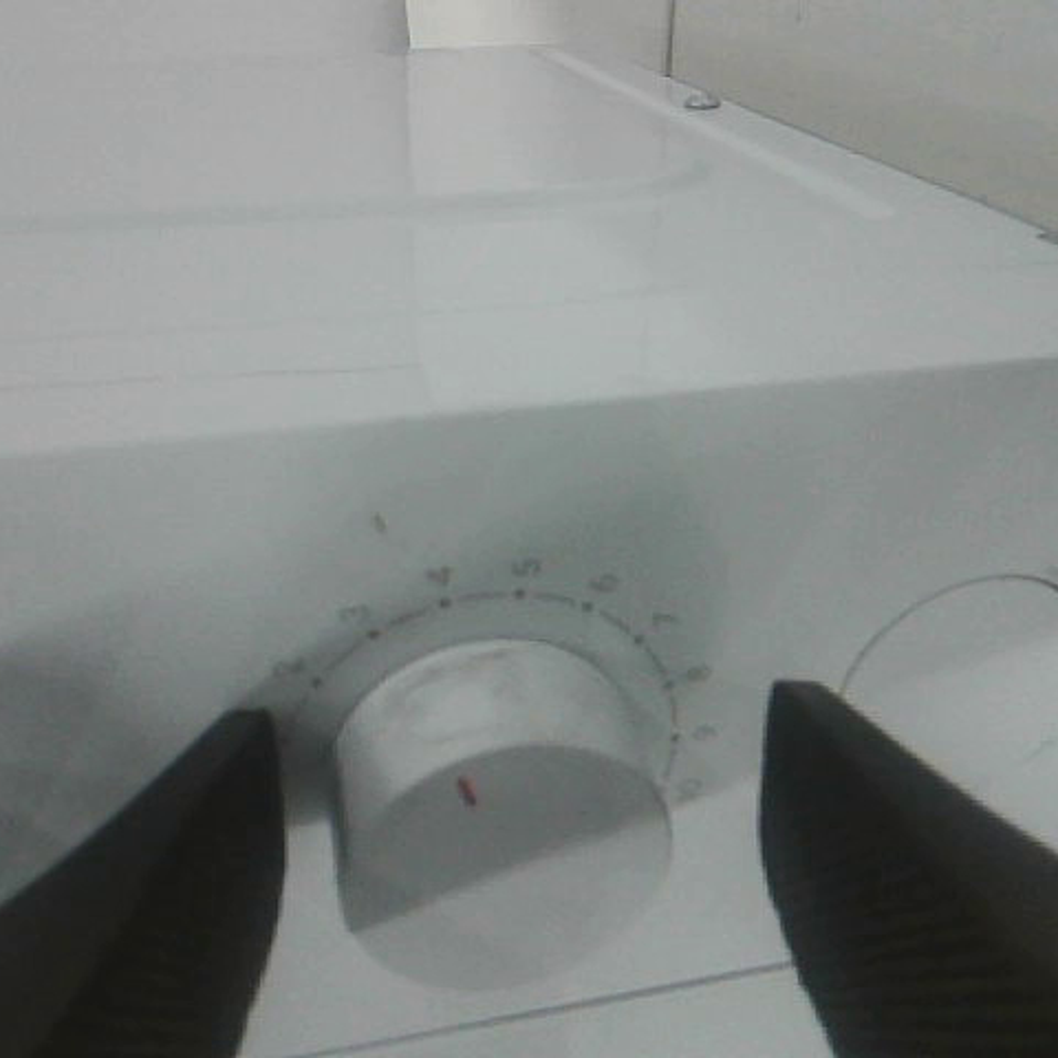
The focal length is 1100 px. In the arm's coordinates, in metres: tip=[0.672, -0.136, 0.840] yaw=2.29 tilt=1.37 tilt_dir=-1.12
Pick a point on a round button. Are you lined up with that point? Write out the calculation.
Round button: pixel (992, 664)
Where the gripper would land if lowered vertically: (496, 775)
Gap right in the picture ≈ -0.005 m (measured in the arm's xy plane; from this camera angle, the point appears right of the landing spot)
Gap up in the picture ≈ 0.007 m
Picture right, in the arm's axes = (cos(yaw), sin(yaw)) = (cos(2.29), sin(2.29)) = (-0.659, 0.752)
Picture up, in the arm's axes = (-sin(yaw), cos(yaw)) = (-0.752, -0.659)
Move = gap right × picture right + gap up × picture up = -0.005 × (-0.659, 0.752) + 0.007 × (-0.752, -0.659) = (-0.002, -0.008) m
Target = tip + move = (0.672, -0.136) + (-0.002, -0.008) = (0.670, -0.144) m
Distance to move = √((-0.002)² + (-0.008)²) = 0.008 m
Lined up (within 0.02 m)? 0.008 < 0.02, so yes
